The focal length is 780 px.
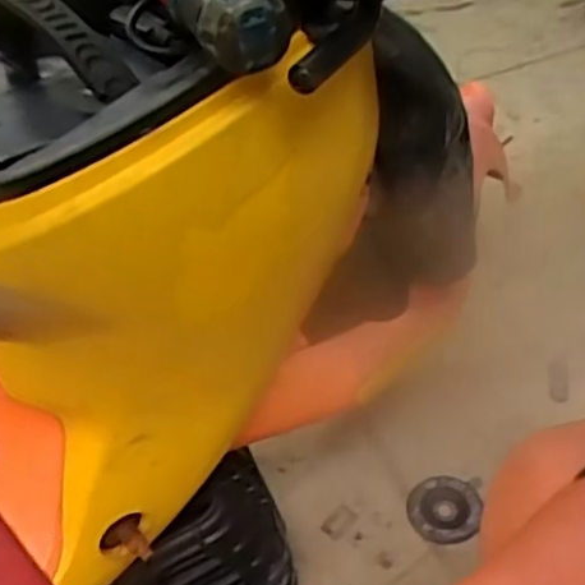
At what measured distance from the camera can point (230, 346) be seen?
630 mm

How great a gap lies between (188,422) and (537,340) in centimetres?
73.2

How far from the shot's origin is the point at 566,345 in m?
1.214

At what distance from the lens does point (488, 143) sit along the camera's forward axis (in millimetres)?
944

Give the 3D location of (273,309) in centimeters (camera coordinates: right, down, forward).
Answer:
(-1.6, 1.4, 66.3)

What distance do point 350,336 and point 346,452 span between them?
375 mm

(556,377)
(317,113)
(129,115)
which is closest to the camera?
(129,115)

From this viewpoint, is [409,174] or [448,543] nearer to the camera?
[409,174]

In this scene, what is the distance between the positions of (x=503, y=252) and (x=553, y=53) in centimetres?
138.5

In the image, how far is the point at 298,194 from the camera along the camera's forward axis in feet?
1.837

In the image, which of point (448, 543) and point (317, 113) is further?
point (448, 543)

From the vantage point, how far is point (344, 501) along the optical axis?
1031 mm

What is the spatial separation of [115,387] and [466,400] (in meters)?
0.731

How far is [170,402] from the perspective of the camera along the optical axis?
1.974 ft

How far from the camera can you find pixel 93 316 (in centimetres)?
49.8

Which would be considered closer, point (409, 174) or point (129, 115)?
point (129, 115)

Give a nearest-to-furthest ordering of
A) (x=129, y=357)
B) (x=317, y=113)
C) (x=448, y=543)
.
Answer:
(x=317, y=113)
(x=129, y=357)
(x=448, y=543)

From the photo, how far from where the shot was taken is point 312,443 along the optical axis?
1091mm

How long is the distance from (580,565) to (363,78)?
33.8cm

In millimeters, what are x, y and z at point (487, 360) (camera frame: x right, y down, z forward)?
(290, 101, 1172)

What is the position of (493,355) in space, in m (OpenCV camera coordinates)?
(0.300, 0.094, 1.172)

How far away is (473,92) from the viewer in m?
0.934

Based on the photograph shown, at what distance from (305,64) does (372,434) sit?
0.769 meters
